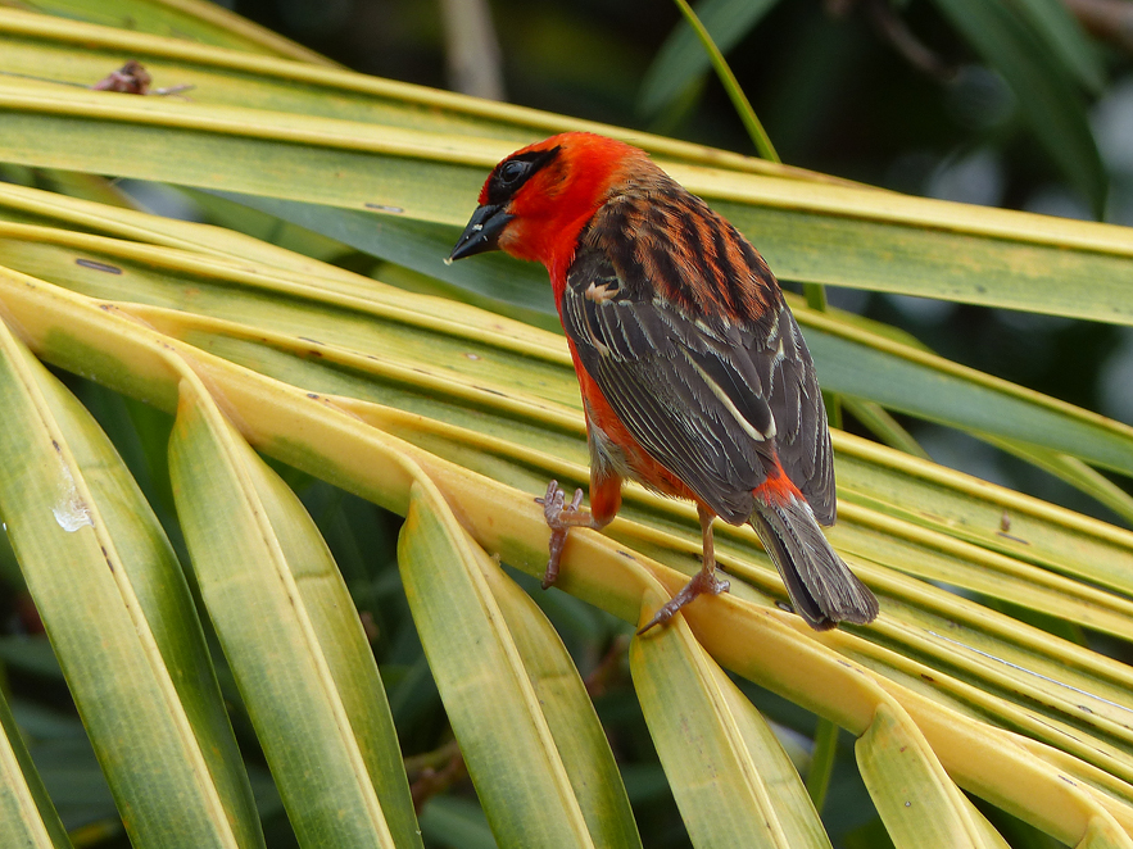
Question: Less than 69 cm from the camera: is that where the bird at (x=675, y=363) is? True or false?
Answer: True.

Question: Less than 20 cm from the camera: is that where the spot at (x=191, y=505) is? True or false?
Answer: False.

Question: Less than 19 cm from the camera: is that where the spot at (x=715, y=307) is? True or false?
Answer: False.

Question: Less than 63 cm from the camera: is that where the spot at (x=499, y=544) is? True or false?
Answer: True.

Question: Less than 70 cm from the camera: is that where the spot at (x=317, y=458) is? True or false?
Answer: True.

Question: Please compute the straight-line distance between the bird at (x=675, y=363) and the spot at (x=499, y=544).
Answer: About 7.4 cm.

